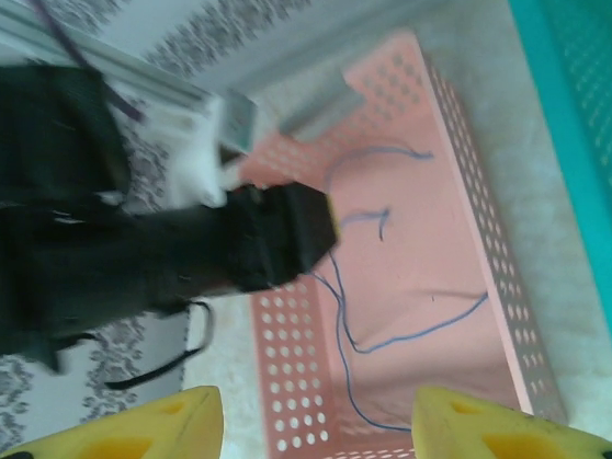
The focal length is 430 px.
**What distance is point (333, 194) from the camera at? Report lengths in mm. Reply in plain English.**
Approximately 441 millimeters.

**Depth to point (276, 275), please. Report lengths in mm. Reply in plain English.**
It's 250 millimeters away.

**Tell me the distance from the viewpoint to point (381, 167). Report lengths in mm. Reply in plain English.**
Roughly 403 millimeters from the viewpoint.

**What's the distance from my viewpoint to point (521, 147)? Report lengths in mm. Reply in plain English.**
Roughly 318 millimeters.

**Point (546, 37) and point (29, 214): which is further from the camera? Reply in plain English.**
Point (546, 37) lies farther out.

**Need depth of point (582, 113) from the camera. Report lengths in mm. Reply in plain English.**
I'd estimate 202 millimeters.

